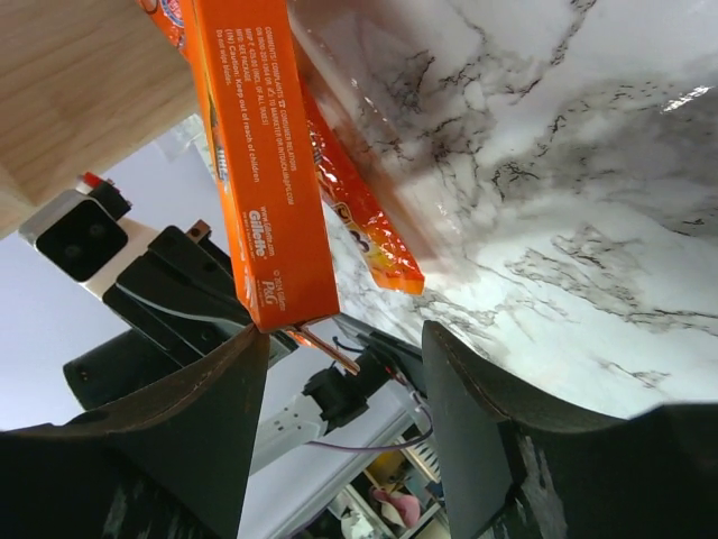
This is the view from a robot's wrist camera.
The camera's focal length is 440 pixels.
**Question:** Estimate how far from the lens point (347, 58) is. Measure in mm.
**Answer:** Relative to the camera, point (347, 58) sits at a depth of 194 millimeters.

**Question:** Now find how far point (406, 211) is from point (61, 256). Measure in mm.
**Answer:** A straight line from point (61, 256) to point (406, 211) would be 203 millimeters long.

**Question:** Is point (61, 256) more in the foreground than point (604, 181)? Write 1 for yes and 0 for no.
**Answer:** 0

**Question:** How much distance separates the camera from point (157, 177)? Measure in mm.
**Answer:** The range from the camera to point (157, 177) is 894 millimeters.

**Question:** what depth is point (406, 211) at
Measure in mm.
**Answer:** The estimated depth of point (406, 211) from the camera is 255 millimeters.

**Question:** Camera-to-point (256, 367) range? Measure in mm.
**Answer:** From the lens, point (256, 367) is about 131 millimeters away.

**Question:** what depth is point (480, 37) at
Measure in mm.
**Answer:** The camera's distance to point (480, 37) comes out to 126 millimeters.

